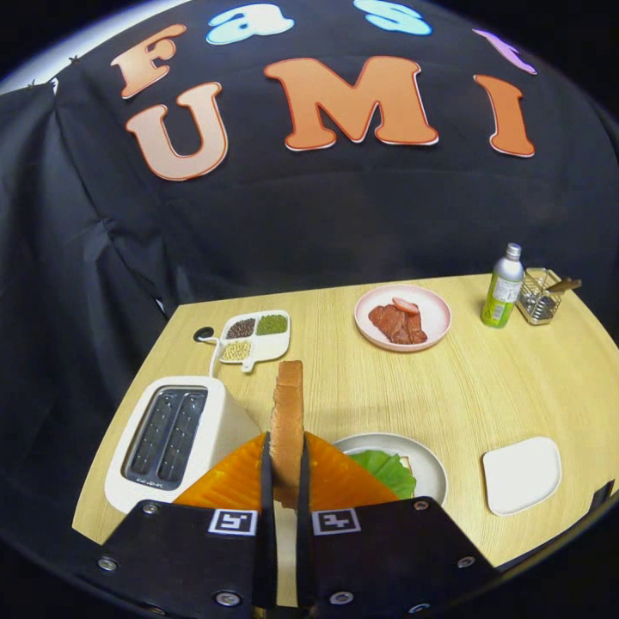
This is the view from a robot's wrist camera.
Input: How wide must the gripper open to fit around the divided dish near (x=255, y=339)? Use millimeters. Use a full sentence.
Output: Width-wise, the divided dish near (x=255, y=339) comes in at 145 millimeters.
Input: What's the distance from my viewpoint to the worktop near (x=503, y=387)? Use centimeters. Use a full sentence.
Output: The worktop near (x=503, y=387) lies at roughly 35.8 centimeters from the camera.
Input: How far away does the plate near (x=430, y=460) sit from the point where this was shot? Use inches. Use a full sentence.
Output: The camera is separated from the plate near (x=430, y=460) by 11.2 inches.
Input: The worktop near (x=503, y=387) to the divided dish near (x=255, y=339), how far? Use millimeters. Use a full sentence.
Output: The segment joining the worktop near (x=503, y=387) and the divided dish near (x=255, y=339) has a length of 484 millimeters.
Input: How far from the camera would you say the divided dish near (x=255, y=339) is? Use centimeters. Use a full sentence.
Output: Looking through the camera, the divided dish near (x=255, y=339) is about 57.0 centimeters away.
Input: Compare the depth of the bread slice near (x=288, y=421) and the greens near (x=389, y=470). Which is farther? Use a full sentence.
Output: Between the bread slice near (x=288, y=421) and the greens near (x=389, y=470), the more distant from the lens is the greens.
